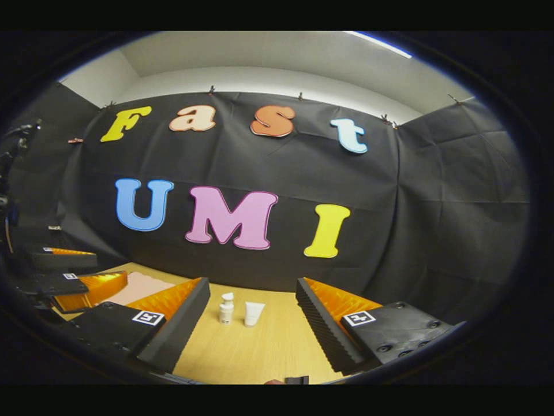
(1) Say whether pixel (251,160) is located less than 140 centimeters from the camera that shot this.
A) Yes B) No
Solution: A) Yes
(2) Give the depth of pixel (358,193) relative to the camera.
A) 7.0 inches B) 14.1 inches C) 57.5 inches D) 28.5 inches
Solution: D) 28.5 inches
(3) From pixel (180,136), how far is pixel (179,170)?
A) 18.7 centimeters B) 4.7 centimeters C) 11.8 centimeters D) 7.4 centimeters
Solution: A) 18.7 centimeters
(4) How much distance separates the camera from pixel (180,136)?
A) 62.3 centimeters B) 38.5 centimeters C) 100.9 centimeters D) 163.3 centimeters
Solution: A) 62.3 centimeters
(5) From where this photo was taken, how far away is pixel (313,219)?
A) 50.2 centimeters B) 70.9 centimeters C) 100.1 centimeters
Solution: B) 70.9 centimeters
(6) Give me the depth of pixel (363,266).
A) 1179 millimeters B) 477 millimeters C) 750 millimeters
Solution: C) 750 millimeters
